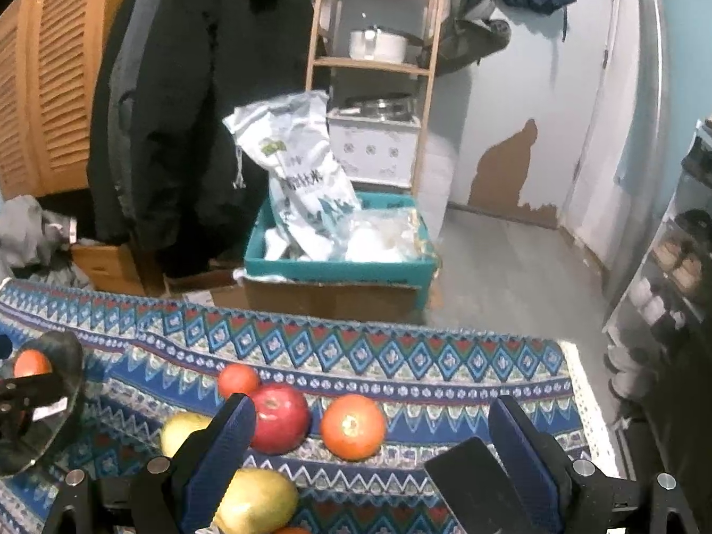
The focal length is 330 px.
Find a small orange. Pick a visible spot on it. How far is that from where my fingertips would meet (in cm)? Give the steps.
Where the fingertips would meet: at (375, 402), depth ≈ 12.9 cm
Small orange: at (352, 427), depth ≈ 28.7 cm
Ahead = object depth − fingertip depth = 28.7 − 12.9 = 15.8 cm
Right of the fingertips ≈ -1.9 cm
Down from the fingertips ≈ 6.9 cm
Distance = √(ahead² + right² + down²) = √(15.8² + (-1.9)² + 6.9²) = 17.3 cm
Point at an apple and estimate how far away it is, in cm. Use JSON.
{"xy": [281, 408], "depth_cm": 28.3}
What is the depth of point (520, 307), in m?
1.123
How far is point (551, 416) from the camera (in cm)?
33.8
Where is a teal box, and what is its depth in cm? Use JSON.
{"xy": [417, 273], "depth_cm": 59.3}
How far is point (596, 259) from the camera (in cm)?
141.3
